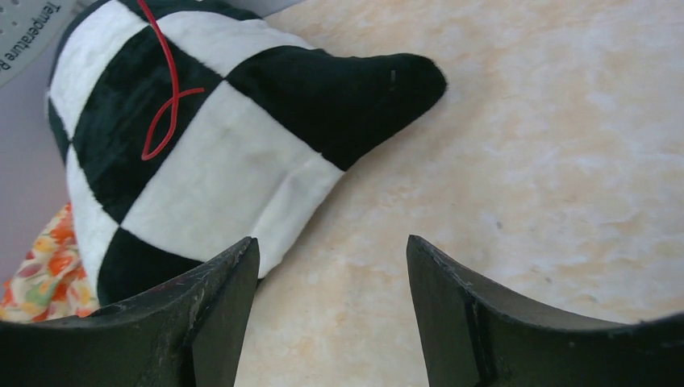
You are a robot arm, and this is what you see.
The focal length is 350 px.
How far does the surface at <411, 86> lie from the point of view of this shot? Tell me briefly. Close to 307mm.
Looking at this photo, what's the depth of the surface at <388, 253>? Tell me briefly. 338mm, roughly.
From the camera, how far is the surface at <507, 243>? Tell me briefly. Around 287mm.
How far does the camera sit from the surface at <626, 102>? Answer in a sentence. That's 280mm.
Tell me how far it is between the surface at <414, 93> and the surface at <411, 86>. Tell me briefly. 7mm
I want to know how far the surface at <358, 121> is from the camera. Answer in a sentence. Its depth is about 304mm.
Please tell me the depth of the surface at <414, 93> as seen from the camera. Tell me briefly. Approximately 310mm.
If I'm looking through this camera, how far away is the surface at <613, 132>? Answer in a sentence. That's 276mm.
